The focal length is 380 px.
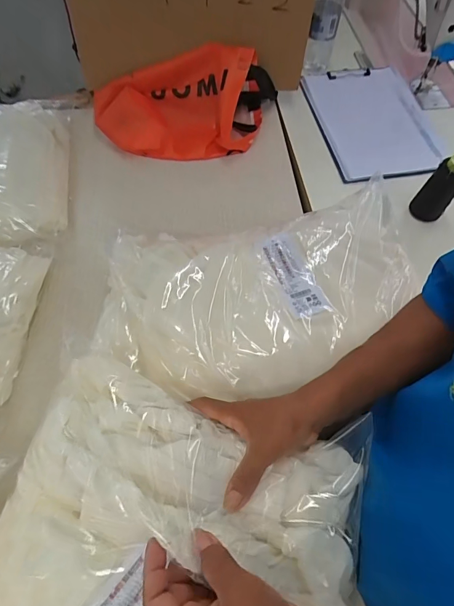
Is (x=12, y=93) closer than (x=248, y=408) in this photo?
No

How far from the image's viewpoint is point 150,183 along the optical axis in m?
0.642

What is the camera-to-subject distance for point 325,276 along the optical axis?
483mm

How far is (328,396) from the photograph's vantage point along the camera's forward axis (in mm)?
359

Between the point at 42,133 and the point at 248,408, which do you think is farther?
the point at 42,133

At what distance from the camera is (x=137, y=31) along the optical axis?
24.63 inches

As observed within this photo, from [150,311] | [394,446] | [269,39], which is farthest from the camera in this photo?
[269,39]

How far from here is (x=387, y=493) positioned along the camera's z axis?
31.2 cm

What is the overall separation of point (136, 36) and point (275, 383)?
0.612 m

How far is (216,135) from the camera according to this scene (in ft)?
2.225

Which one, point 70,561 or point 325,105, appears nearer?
point 70,561

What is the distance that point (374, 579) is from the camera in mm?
329

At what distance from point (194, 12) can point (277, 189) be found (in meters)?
0.310

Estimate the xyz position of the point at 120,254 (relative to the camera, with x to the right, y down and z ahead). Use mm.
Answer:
(-136, -62, 481)

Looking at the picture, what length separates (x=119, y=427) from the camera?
0.367m

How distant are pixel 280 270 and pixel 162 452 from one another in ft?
0.865

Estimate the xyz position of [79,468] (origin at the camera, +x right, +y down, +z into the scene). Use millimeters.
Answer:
(-138, 155, 353)

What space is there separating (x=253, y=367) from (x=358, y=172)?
16.40 inches

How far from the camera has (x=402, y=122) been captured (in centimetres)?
72.1

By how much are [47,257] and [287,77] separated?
62.8 centimetres

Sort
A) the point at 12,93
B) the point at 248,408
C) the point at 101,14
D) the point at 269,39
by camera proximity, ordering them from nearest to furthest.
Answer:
the point at 248,408, the point at 101,14, the point at 269,39, the point at 12,93

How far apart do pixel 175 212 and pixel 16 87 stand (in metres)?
1.535

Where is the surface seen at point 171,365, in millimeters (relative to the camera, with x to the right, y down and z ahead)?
(-65, 73, 440)
